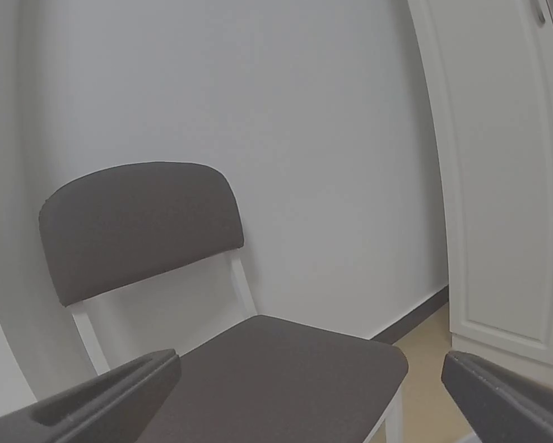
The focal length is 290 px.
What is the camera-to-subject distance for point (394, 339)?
1.06m

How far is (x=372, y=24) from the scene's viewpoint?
0.91 meters

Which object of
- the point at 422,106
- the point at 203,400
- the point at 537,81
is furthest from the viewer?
the point at 422,106

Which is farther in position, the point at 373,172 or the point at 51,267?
the point at 373,172

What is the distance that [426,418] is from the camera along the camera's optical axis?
0.67 m

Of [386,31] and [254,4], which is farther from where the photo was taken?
[386,31]

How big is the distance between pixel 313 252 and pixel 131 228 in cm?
52.7

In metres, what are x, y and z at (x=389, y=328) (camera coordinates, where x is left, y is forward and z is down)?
(-0.438, 1.046, 0.425)

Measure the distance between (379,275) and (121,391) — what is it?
1.03 meters

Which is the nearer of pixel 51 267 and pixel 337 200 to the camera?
pixel 51 267

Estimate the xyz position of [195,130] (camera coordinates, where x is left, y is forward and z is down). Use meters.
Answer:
(0.201, 0.681, -0.220)

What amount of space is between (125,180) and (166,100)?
261 millimetres

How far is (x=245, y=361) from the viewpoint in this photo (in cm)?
47.4

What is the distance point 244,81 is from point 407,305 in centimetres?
102.1

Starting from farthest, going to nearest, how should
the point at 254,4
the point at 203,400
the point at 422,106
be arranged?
the point at 422,106
the point at 254,4
the point at 203,400

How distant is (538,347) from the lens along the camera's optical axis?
0.60 m

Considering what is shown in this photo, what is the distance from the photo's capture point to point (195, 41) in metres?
0.66

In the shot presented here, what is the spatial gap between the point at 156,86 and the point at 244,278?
1.631ft

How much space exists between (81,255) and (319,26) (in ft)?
2.96

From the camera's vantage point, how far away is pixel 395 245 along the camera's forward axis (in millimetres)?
1027

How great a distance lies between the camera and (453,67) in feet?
2.17

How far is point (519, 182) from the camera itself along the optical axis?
1.918 feet

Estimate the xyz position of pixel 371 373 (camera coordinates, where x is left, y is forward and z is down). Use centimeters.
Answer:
(-13.4, 38.0, 22.3)
